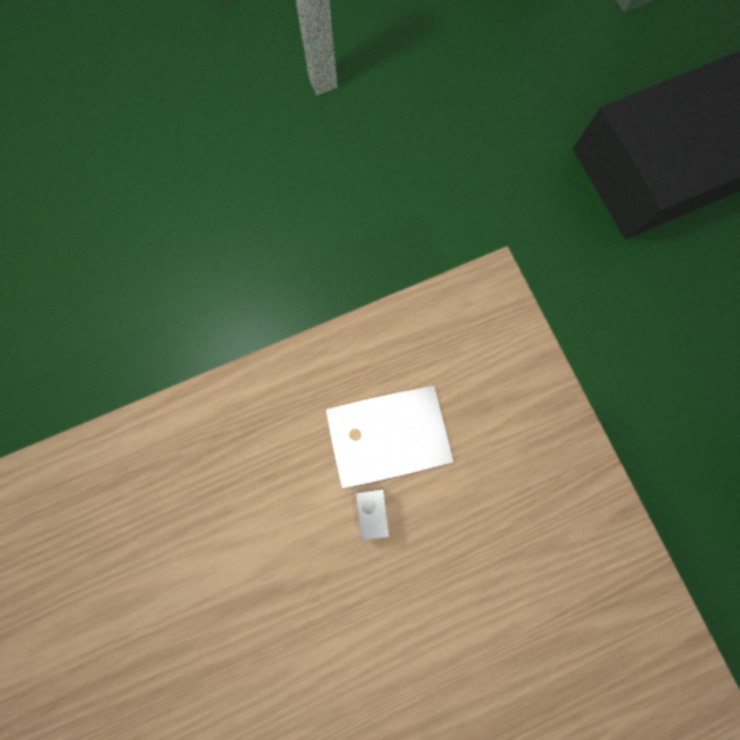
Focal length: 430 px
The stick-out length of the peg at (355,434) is 0.7 inches.
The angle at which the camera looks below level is 80 degrees.
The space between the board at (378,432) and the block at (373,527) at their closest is 0.3 inches.
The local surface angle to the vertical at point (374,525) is 90 degrees.
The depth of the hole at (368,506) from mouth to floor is 0.7 inches.
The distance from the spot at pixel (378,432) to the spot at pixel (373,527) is 5.2 inches.
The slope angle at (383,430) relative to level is 0 degrees.
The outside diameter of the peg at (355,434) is 0.8 inches.
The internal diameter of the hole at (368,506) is 0.7 inches.
